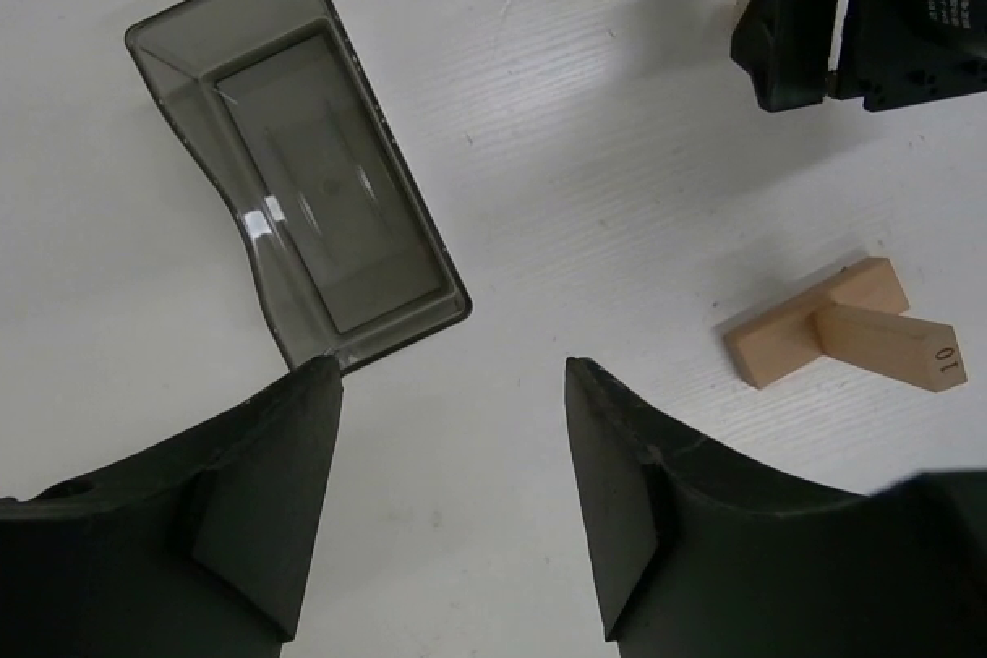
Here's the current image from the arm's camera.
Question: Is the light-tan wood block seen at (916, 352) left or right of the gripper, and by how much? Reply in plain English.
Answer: 0.183 m to the right, approximately.

